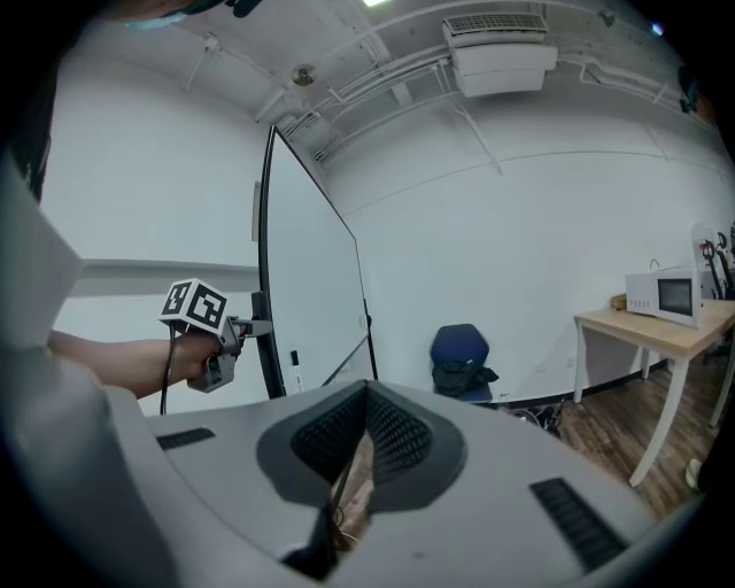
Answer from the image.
What's the distance from my viewpoint to the spot at (469, 223)? Answer in feet. Answer in a sentence.

The depth is 4.4 feet.

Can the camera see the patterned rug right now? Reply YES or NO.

NO.

